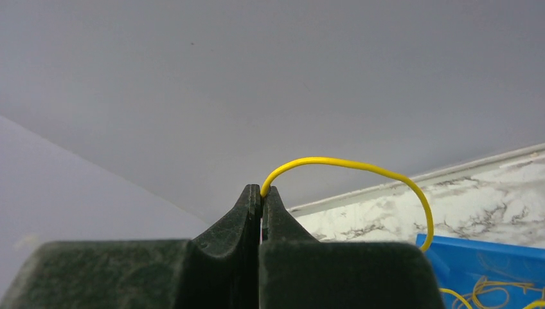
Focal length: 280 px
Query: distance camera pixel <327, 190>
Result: 0.716 m.
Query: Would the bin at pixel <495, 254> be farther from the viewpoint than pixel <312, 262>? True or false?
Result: True.
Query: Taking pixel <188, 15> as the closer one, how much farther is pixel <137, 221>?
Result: 0.430 m.
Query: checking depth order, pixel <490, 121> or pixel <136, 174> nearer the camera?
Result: Pixel <490, 121>.
